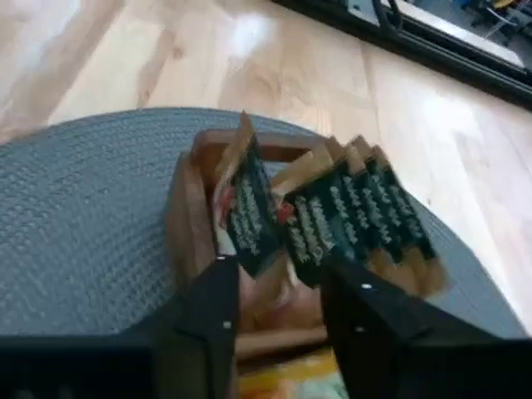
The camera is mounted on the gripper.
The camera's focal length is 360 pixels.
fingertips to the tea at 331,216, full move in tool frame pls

2.1 centimetres right, 0.4 centimetres up and 2.7 centimetres forward in the gripper frame.

